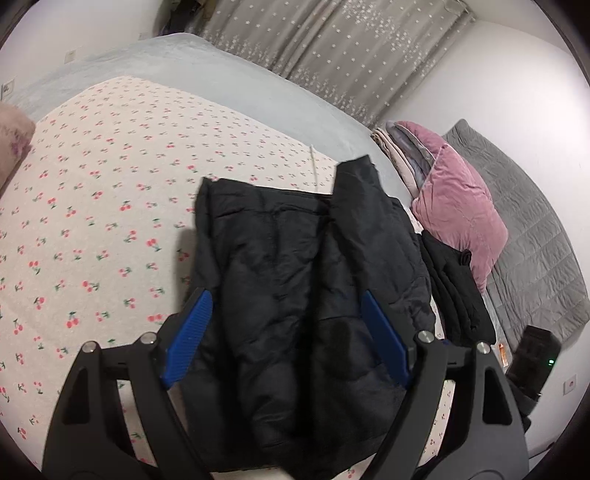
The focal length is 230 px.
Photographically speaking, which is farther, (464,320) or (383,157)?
(383,157)

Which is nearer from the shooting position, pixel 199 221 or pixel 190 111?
pixel 199 221

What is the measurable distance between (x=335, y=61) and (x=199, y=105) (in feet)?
7.551

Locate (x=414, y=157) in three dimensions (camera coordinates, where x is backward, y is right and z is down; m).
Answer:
(-1.109, 0.731, -0.440)

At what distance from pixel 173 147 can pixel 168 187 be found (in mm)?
107

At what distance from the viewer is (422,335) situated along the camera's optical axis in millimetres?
69

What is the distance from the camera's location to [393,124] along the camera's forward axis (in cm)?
141.2

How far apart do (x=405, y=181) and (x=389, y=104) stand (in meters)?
1.958

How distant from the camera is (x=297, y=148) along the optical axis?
614mm

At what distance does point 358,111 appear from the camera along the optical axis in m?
2.461

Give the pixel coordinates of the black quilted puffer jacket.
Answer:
(302, 288)

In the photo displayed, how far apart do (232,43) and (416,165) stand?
7.331 feet

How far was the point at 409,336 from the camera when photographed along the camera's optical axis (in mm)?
71

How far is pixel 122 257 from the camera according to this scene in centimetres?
21.0

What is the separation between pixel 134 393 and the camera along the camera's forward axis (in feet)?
0.134

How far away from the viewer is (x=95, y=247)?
7.59 inches

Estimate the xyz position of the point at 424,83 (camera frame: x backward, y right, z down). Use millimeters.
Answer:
(-2025, 1748, -1934)

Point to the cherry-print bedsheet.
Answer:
(92,207)

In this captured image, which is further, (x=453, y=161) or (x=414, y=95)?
(x=414, y=95)
